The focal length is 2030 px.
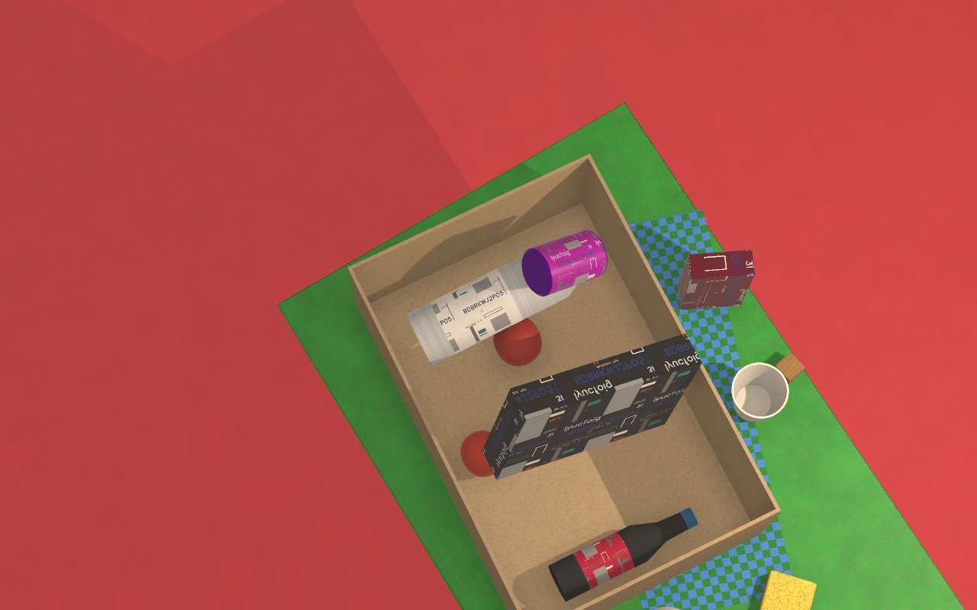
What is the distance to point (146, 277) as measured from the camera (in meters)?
3.884

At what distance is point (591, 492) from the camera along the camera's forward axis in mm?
3117

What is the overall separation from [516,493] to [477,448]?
0.355 ft

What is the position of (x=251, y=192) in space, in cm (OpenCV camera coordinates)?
(-45.9, -21.8, 392.8)

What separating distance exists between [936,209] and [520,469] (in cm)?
131.3

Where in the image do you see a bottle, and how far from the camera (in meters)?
[616,553], 3.032 meters

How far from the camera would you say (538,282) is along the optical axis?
298.6 cm

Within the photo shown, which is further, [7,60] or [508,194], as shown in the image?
[7,60]

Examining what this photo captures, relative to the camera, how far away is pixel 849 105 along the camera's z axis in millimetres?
3974

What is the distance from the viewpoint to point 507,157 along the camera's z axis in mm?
3947

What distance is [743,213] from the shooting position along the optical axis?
391.7cm

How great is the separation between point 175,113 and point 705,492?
4.715 ft

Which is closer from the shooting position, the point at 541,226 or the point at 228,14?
the point at 541,226

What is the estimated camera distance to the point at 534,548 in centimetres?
309.4

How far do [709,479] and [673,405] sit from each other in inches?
6.26

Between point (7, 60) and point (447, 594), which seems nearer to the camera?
point (447, 594)

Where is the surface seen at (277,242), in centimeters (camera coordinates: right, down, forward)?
(-40.6, -12.0, 390.2)

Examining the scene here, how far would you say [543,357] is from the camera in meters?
3.172
